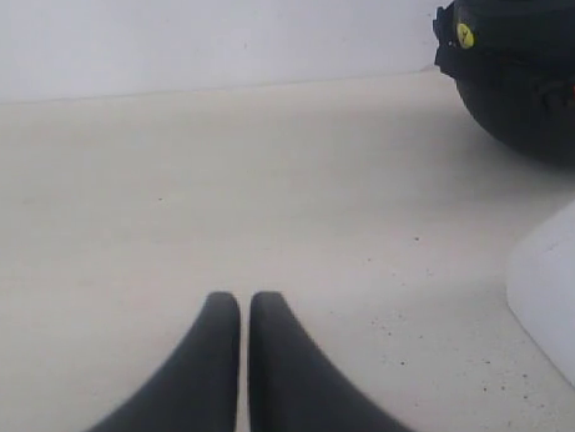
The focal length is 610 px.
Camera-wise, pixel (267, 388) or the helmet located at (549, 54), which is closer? Pixel (267, 388).
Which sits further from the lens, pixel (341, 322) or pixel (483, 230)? Pixel (483, 230).
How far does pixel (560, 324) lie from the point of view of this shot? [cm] Approximately 35.4 cm.
